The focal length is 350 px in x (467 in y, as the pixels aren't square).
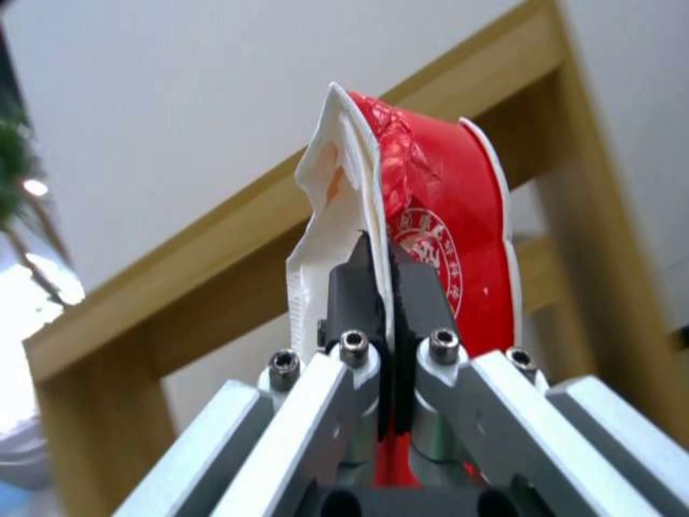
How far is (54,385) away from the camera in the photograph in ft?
3.098

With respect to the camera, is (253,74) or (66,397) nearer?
(66,397)

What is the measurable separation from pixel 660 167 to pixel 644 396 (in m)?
0.836

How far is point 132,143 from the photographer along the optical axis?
1522 millimetres

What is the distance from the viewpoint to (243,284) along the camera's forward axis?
108.9 cm

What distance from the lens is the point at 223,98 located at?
1446 millimetres

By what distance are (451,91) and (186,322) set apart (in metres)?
0.991

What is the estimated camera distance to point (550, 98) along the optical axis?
2.005 ft

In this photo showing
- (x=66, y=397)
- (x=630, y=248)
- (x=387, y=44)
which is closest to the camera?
(x=630, y=248)

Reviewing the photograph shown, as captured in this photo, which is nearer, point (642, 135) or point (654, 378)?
point (654, 378)

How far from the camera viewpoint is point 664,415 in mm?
575

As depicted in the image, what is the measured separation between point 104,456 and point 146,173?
2.958 feet

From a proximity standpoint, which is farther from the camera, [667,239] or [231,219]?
[667,239]

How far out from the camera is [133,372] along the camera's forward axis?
3.849ft

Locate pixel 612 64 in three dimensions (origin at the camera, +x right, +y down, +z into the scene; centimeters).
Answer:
(90.1, -48.3, 116.2)

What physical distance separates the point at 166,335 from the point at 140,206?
1.817 ft

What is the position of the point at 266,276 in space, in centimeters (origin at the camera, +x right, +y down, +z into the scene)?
(-24.2, 4.8, 108.1)

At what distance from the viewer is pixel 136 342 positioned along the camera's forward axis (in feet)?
3.953

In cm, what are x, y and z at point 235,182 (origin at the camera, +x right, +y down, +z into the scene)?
(-45.9, -23.0, 145.8)

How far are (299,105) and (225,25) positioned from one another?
40.9cm

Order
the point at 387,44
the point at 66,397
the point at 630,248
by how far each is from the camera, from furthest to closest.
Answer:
the point at 387,44
the point at 66,397
the point at 630,248

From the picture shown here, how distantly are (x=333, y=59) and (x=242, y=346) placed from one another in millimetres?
938

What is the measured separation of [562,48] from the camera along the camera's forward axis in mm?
553
